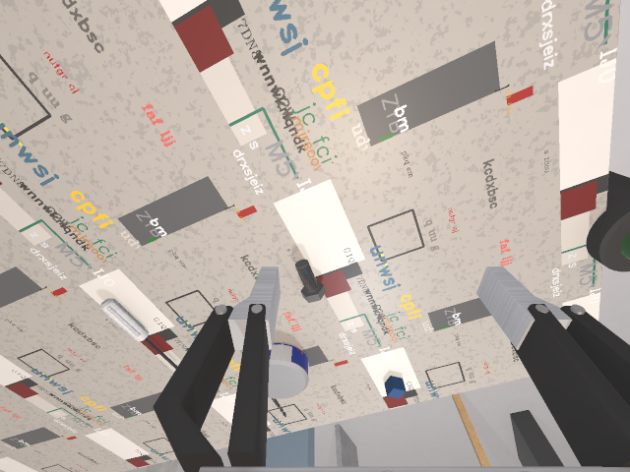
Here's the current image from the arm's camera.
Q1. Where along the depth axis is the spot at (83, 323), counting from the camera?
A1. ~38.4cm

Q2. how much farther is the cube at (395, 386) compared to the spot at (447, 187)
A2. ~13.7cm

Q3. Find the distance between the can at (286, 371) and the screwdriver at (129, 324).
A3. ~21.0cm

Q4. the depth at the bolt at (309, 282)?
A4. ~32.3cm

